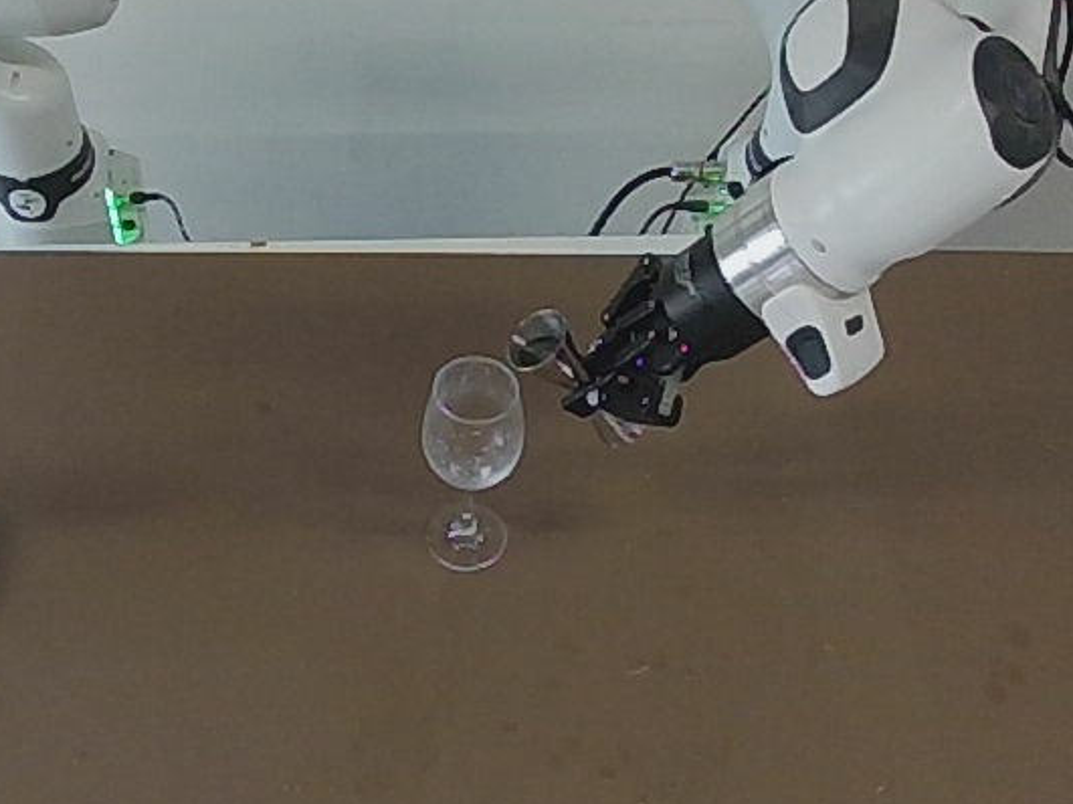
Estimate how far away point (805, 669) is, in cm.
98.5
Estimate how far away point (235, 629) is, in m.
0.99
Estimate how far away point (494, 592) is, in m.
1.02
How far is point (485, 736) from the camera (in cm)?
94.5
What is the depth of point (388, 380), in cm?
115.1
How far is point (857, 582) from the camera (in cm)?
102.9
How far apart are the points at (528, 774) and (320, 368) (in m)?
0.44
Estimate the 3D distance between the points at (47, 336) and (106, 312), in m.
0.06
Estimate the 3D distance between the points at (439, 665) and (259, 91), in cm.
114.2
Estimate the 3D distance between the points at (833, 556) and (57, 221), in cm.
85.1
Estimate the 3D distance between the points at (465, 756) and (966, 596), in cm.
43.8
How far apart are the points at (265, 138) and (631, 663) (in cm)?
119.7
